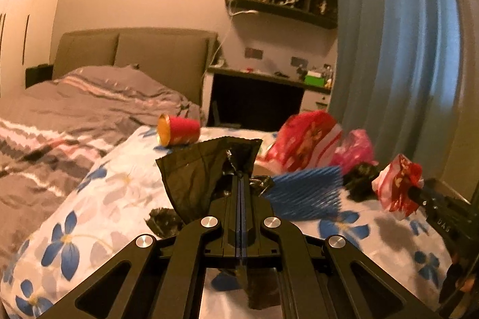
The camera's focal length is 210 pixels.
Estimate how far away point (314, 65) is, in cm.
194.0
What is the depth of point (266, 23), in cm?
178.3
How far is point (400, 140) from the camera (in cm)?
72.9
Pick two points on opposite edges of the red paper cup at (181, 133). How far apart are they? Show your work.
True span ≈ 9.9 cm
Edges: (156, 129), (199, 136)
Apparent span = √((199 − 156)² + (136 − 129)²) = 44 px
